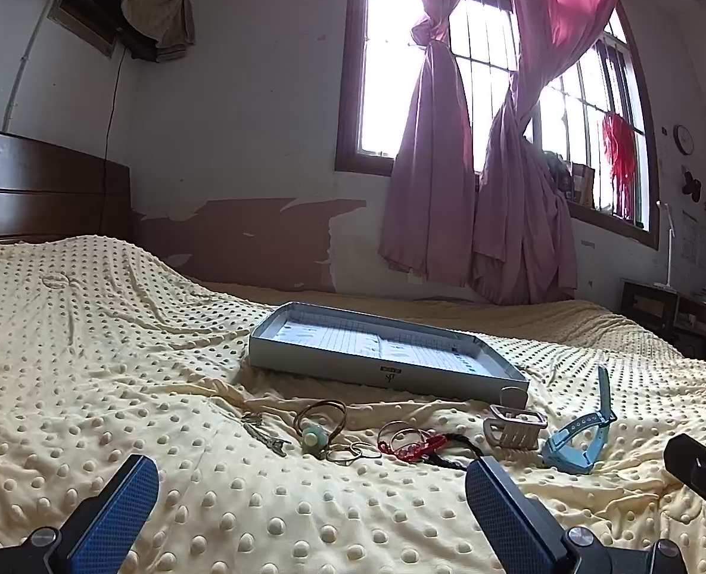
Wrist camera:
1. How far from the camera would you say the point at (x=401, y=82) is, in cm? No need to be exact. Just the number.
143
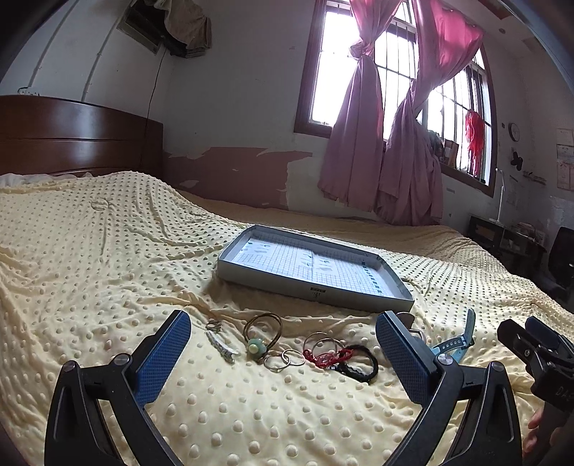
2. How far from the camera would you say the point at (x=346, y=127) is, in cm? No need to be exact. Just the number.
110
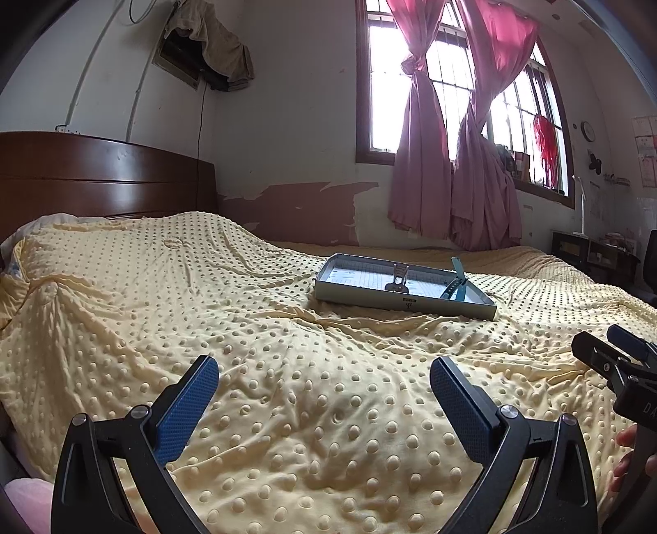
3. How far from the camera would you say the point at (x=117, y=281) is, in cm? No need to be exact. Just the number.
32
